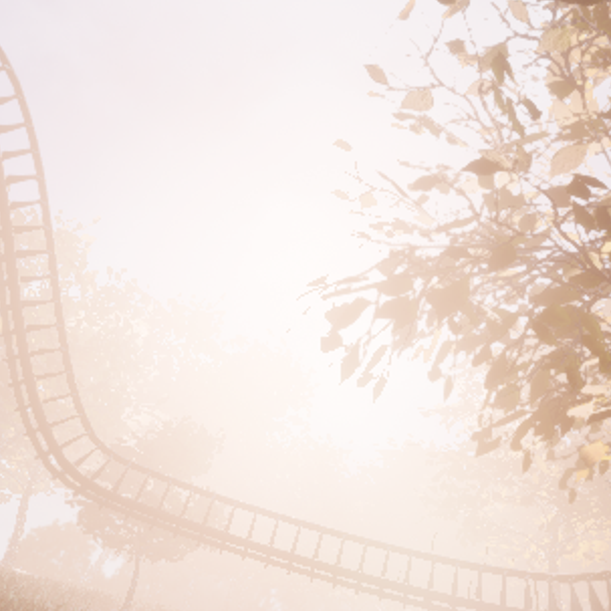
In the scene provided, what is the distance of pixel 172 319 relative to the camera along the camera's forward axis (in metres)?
73.4

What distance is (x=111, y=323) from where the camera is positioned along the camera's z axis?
176ft

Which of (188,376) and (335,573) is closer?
(335,573)

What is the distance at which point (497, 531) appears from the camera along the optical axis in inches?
1666

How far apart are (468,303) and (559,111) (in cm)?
508

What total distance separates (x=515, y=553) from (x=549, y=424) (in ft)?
129

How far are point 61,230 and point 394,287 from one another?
48494 millimetres

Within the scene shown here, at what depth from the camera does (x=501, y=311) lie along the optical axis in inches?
368

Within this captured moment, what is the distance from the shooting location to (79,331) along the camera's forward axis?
53.5 metres

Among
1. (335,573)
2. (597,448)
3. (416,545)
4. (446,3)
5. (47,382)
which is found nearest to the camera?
(446,3)

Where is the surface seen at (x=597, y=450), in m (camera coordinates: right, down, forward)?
(4.81, 2.42, 10.03)

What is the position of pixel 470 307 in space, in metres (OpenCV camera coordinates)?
(2.23, 0.09, 8.61)

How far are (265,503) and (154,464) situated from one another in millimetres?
32284

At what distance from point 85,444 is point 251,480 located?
761 inches

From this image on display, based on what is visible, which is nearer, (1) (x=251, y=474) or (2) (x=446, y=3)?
(2) (x=446, y=3)

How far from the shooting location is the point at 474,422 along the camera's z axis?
141ft

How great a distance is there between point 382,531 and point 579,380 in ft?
232

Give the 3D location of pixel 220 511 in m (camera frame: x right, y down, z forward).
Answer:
(-4.76, 11.87, 35.51)

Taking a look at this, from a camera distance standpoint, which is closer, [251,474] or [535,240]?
[535,240]

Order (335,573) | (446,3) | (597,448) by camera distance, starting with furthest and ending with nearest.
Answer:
(335,573), (597,448), (446,3)

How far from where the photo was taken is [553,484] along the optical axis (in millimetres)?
37088

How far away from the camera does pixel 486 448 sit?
32.3ft

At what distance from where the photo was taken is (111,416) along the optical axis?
155ft
